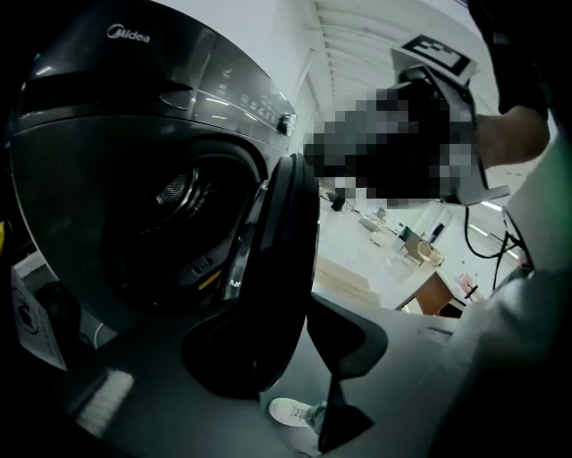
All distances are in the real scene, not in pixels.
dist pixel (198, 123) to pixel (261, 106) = 14 centimetres
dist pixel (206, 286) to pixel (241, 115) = 47 centimetres
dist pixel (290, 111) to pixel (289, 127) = 5 centimetres
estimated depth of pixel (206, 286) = 39 centimetres
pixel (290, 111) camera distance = 30 centimetres
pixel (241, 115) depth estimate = 18 centimetres
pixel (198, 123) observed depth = 13 centimetres
